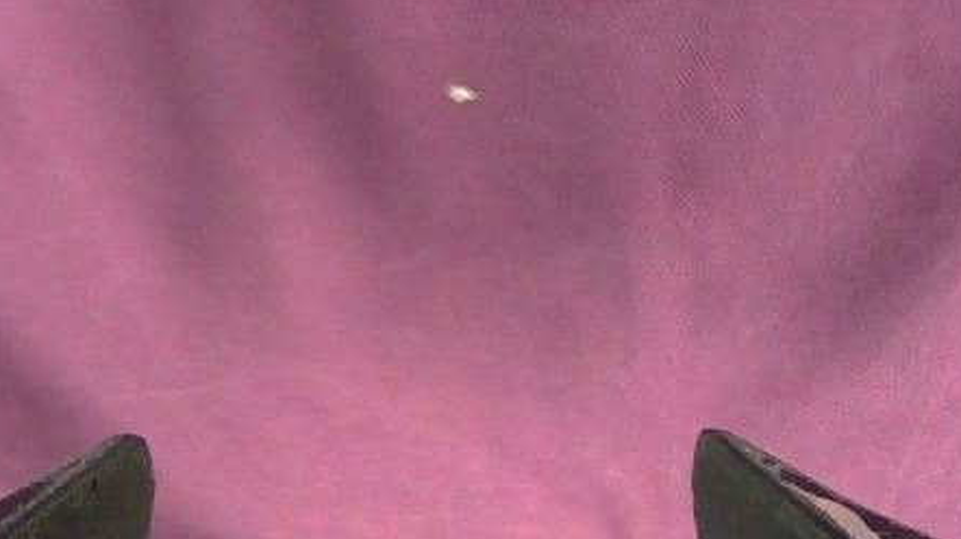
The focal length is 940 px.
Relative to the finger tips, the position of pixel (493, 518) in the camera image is lower.
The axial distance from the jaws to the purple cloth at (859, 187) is 0.03 metres.
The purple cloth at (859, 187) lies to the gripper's right.
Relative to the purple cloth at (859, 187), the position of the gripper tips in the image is lower.
